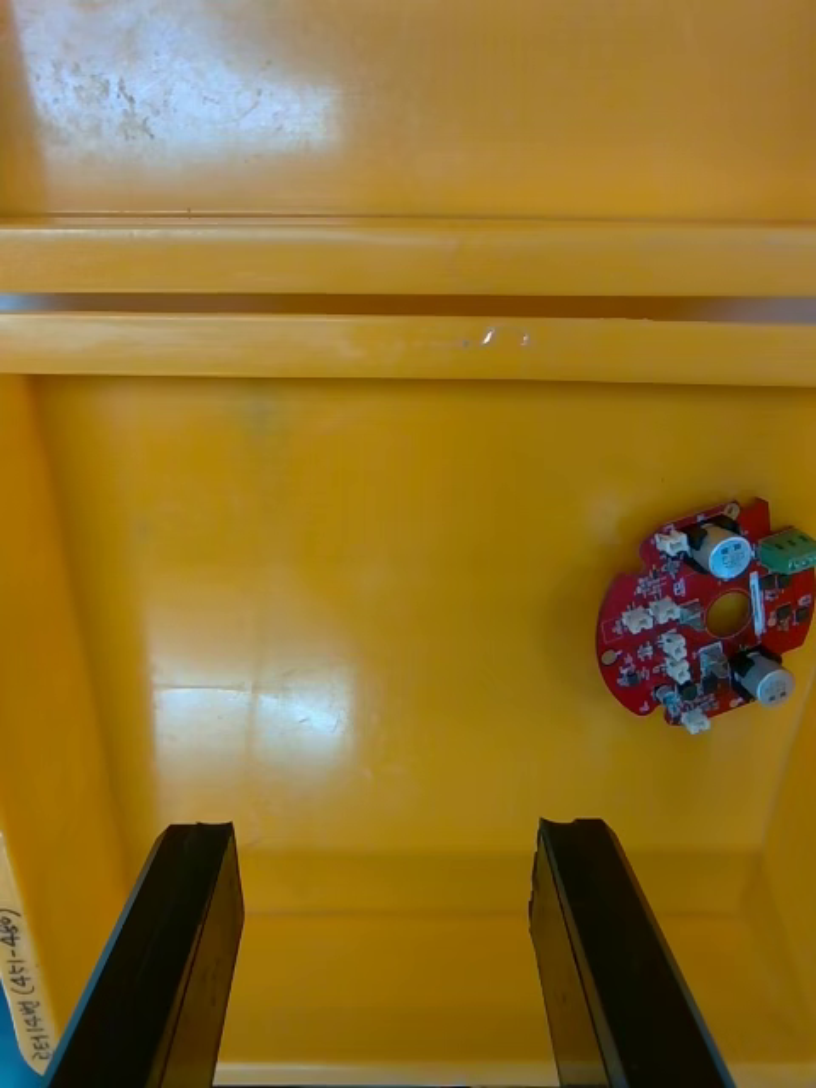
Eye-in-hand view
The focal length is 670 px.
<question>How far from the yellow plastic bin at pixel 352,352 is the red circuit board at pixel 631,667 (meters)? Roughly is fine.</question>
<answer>0.17</answer>
